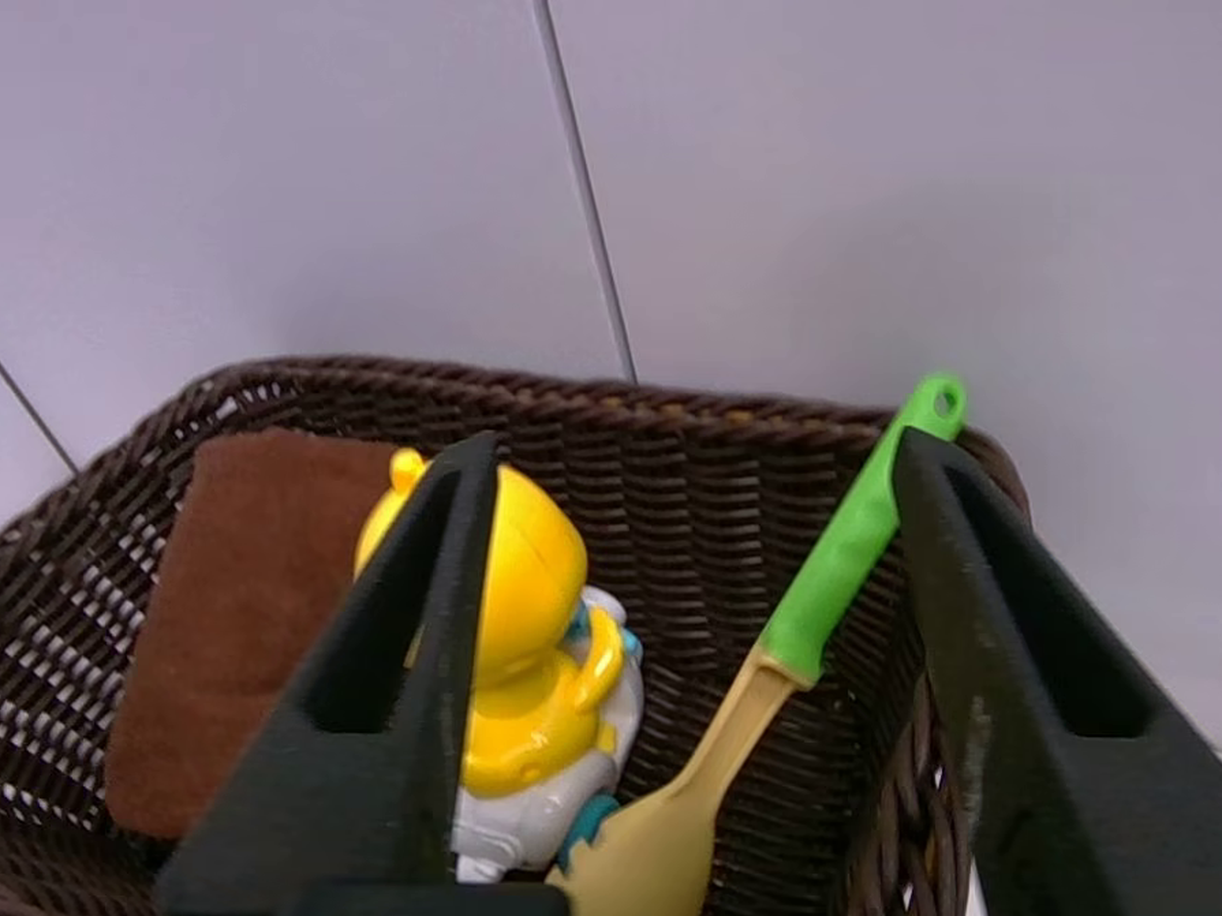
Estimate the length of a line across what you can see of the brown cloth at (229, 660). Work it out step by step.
Actual size ~ 13.9 cm
Edge pixels: (171, 838), (304, 434)
Apparent size = sqrt((304 - 171)**2 + (838 - 434)**2) = 425 px
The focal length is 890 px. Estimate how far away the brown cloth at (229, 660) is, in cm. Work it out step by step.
Depth = focal length * actual size / apparent size = 890 * 13.9 / 425 = 29.1 cm
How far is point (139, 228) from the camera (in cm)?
33.7
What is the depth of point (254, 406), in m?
0.352
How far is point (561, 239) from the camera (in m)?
0.254
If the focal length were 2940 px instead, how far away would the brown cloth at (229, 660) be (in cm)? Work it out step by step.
Depth = focal length * actual size / apparent size = 2940 * 13.9 / 425 = 96.2 cm
